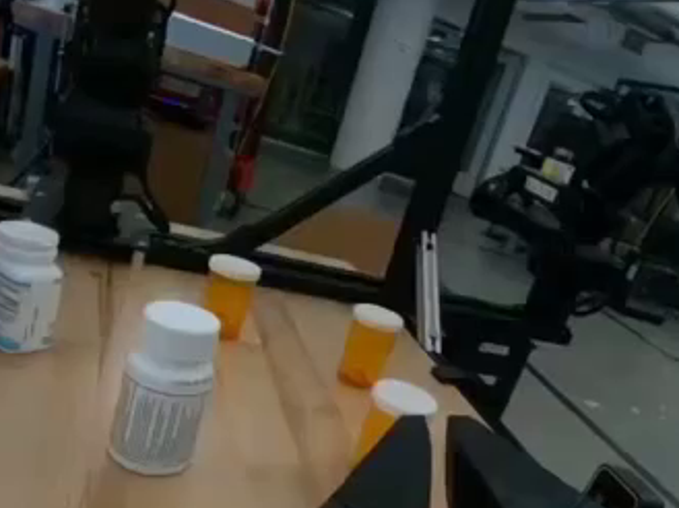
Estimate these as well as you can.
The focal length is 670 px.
Q: Sweeping sideways from the photo's centre, which direction gets you to the white-capped medicine bottle at (x=168, y=368) before you hit the edge, right or left?
A: Left.
Q: In a left-right mirrored copy of the photo, which side of the white bottle at (x=21, y=273) is the white-capped medicine bottle at (x=168, y=368) on, right or left?
A: Left.
Q: If someone pokes the left side of the white bottle at (x=21, y=273) from the camera's perspective, does it slide farther or closer with respect to the cap at (x=182, y=329)?
A: Closer.
Q: Would a small pan to the left move the cap at (x=182, y=329) closer to the edge of the picture?
A: No.
